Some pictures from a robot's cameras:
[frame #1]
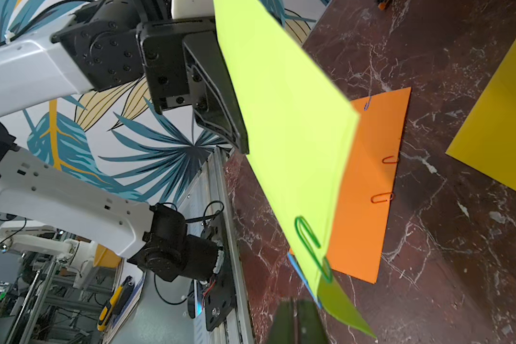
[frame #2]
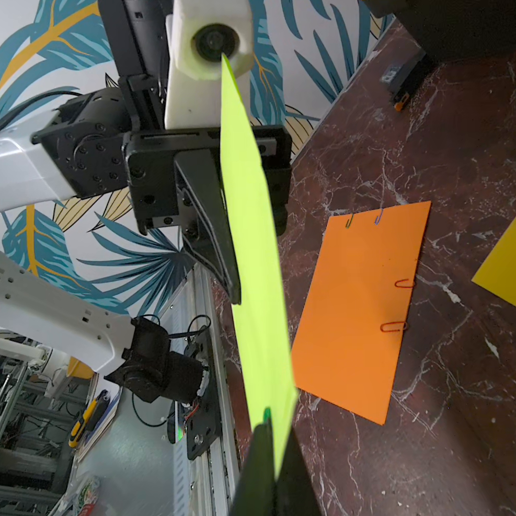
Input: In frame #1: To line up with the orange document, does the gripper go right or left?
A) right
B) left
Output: A
